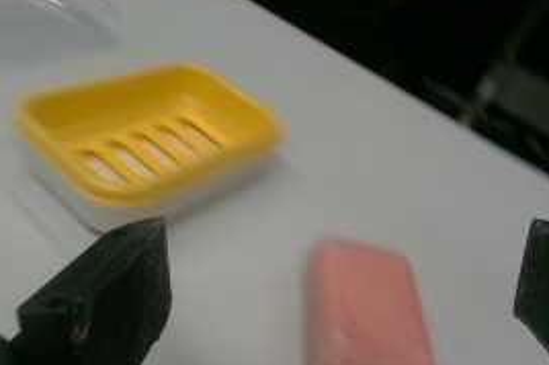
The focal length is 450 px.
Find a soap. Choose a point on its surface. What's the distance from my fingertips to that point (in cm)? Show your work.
Where the fingertips would meet: at (333, 249), depth ~ 11.2 cm
Soap: at (367, 318), depth ~ 19.6 cm
Forward = object depth - fingertip depth = 19.6 - 11.2 = 8.4 cm
Right of the fingertips ~ 2.2 cm
Down from the fingertips ~ 3.6 cm
Straight-line distance = sqrt(forward**2 + right**2 + down**2) = sqrt(8.4**2 + 2.2**2 + 3.6**2) = 9.4 cm
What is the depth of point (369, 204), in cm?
30.6
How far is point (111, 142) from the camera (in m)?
0.255
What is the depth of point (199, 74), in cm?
29.7
